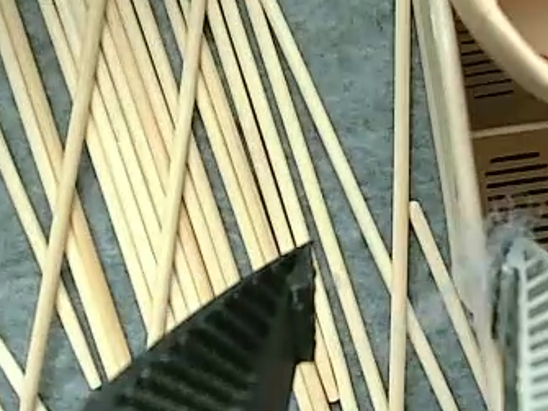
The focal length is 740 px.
* **3D dist the point at <377, 375> to the point at <166, 320>:** 3 inches
* **d(the point at <125, 216>, the point at <331, 131>):** 3 inches
* **Euclidean the point at <278, 212>–the point at <128, 45>:** 3 inches
* **depth reading for the point at <278, 212>:** 11 inches
* **camera depth of the point at <125, 216>:** 11 inches
